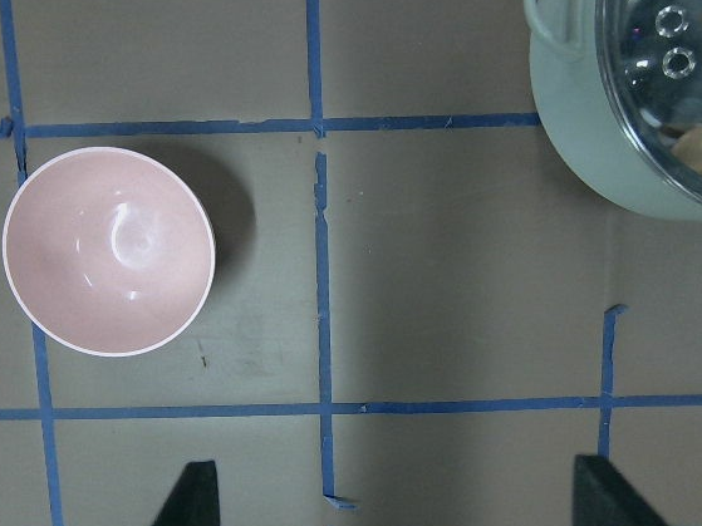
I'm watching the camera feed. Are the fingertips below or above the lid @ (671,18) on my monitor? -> below
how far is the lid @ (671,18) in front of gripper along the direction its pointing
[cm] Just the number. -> 26.8
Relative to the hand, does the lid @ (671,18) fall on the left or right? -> right
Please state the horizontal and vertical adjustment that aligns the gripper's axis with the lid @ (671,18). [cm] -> right by 21.6, then up by 20.4
